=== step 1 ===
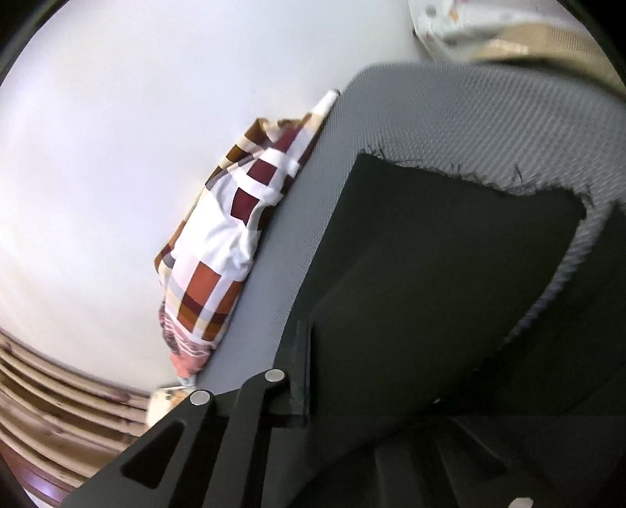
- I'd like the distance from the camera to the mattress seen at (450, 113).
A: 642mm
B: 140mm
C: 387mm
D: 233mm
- B
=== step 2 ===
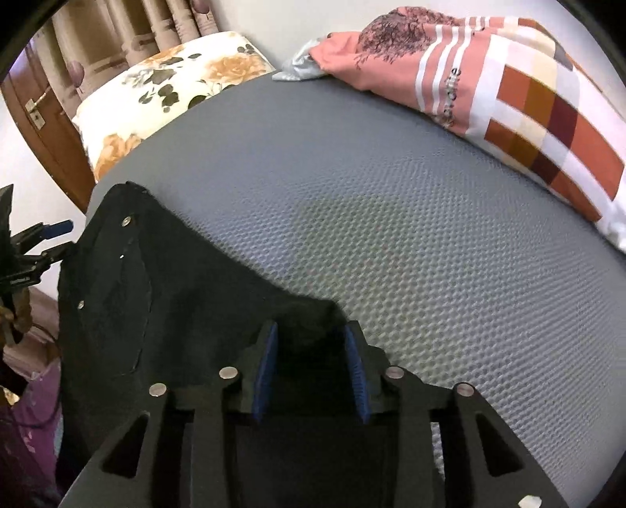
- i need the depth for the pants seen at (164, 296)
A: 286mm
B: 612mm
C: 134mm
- C
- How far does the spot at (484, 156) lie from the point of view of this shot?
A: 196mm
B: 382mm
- A
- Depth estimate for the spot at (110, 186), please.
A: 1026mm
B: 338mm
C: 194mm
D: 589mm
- B
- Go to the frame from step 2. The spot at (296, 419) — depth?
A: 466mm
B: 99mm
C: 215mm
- B
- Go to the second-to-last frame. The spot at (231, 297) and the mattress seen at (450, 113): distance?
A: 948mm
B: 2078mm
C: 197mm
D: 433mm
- D
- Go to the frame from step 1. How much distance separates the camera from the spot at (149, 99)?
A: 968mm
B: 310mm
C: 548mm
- B
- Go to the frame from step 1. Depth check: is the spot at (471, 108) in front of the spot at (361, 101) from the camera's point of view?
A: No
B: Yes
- B
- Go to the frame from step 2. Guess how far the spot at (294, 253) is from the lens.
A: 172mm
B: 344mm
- A
